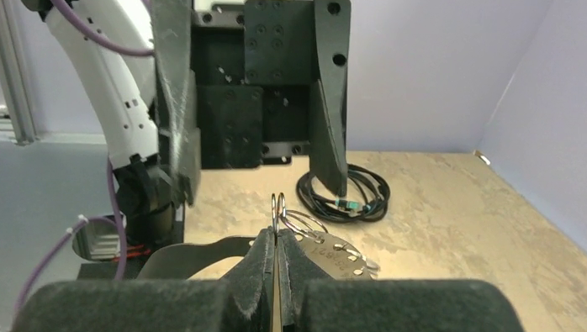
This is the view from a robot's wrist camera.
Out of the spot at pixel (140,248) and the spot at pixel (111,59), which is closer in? The spot at pixel (111,59)
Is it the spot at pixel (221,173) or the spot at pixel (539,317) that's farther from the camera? The spot at pixel (221,173)
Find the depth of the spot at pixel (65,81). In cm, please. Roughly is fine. 66 centimetres
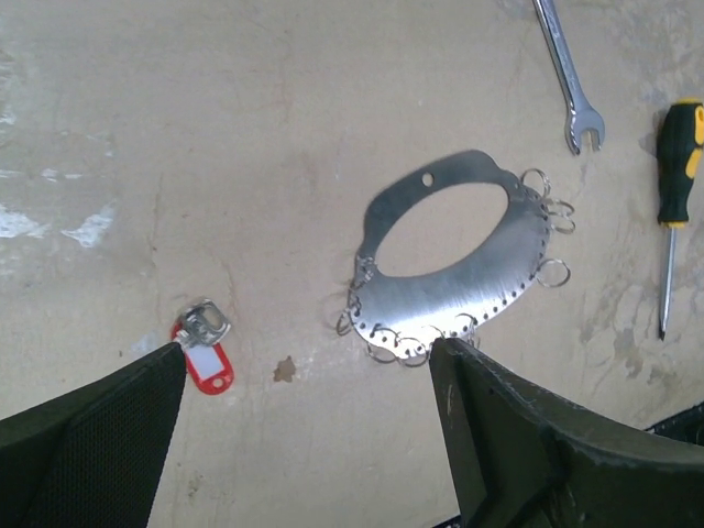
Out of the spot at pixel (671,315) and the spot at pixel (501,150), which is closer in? The spot at pixel (501,150)
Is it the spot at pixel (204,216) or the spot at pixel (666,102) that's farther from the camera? The spot at pixel (666,102)
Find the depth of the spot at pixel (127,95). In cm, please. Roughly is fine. 24 centimetres
